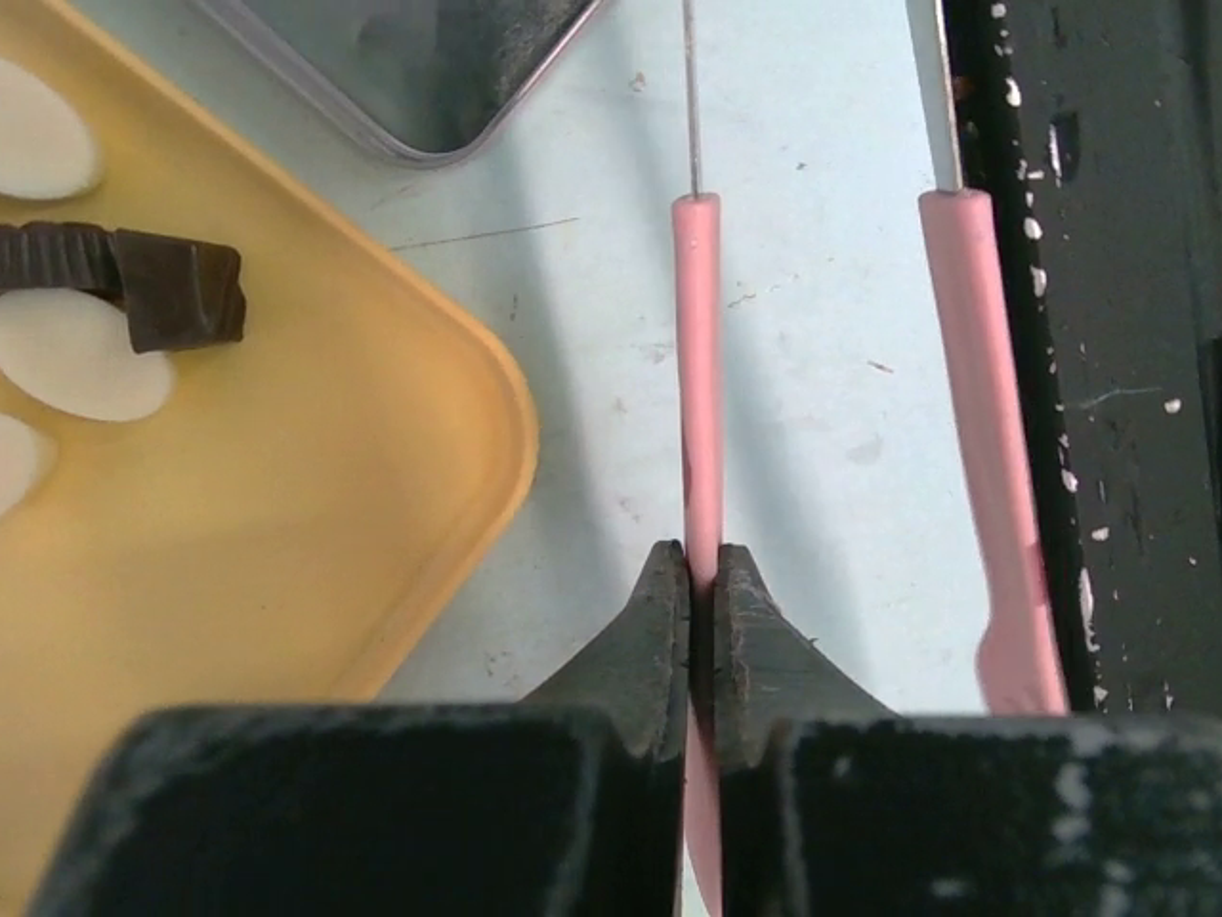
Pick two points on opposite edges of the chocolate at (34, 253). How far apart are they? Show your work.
True size ~ 1.5 cm
Edge pixels: (34, 222), (35, 287)
Size in pixels = sqrt((35 - 34)**2 + (287 - 222)**2) = 65 px
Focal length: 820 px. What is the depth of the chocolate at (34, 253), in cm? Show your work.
Depth = focal length * true size / size in pixels = 820 * 1.5 / 65 = 18.9 cm
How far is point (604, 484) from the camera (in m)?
0.22
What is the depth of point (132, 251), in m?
0.18
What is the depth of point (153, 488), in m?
0.21
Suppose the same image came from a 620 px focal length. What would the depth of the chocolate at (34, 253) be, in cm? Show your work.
Depth = focal length * true size / size in pixels = 620 * 1.5 / 65 = 14.3 cm
